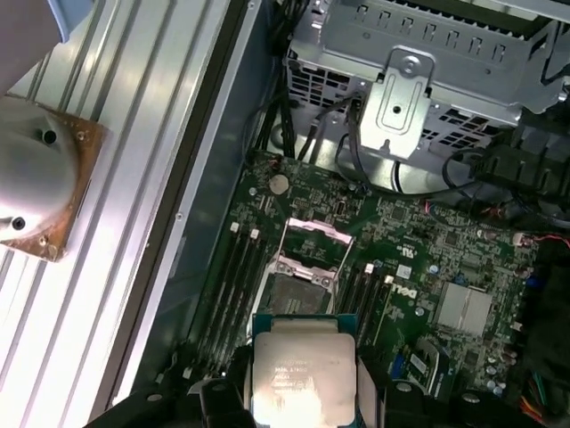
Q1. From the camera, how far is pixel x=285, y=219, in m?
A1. 0.358

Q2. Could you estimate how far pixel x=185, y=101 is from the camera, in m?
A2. 0.396

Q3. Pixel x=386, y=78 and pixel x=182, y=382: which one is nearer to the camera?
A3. pixel x=386, y=78

